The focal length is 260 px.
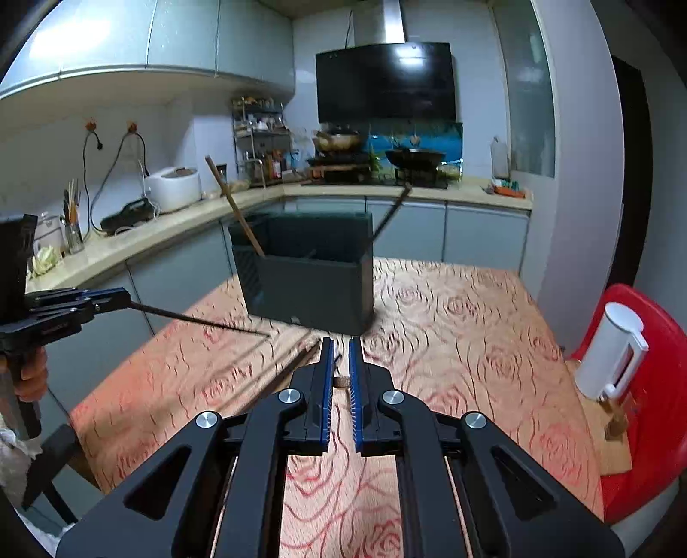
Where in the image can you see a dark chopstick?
(197,320)

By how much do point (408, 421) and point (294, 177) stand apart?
162.9 cm

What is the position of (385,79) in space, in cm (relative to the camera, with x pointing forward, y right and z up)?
(120.0, 25.8, 118.3)

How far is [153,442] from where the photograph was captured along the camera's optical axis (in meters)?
0.201

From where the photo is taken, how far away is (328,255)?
0.382 m

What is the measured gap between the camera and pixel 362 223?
34.2 centimetres

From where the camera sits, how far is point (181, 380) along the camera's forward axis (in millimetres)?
297

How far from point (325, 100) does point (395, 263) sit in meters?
1.365

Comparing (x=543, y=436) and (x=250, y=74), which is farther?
(x=250, y=74)

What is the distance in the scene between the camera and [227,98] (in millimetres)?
1199

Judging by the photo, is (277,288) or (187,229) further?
(187,229)

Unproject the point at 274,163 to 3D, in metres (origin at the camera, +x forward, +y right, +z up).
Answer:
(1.527, -0.423, 0.753)

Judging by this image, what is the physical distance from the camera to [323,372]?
0.095m

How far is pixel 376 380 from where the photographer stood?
0.091 meters

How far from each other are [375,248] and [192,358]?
1027 millimetres

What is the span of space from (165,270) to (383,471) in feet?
2.789

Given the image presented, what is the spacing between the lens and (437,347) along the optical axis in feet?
1.124

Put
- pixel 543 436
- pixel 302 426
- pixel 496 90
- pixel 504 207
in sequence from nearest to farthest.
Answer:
pixel 302 426 → pixel 543 436 → pixel 504 207 → pixel 496 90
